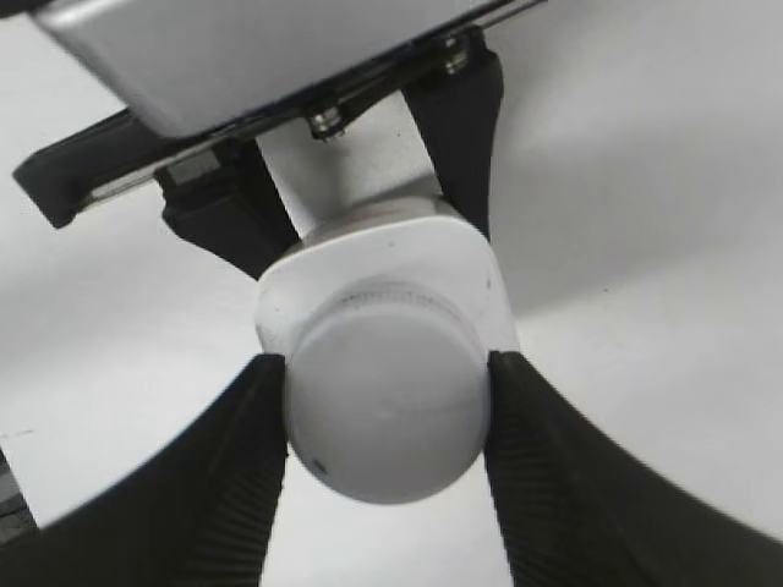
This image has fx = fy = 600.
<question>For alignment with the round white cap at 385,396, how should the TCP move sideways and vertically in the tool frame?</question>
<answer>0.0 inches left, 0.4 inches up.</answer>
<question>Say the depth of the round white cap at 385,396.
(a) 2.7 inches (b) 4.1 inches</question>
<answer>(b) 4.1 inches</answer>
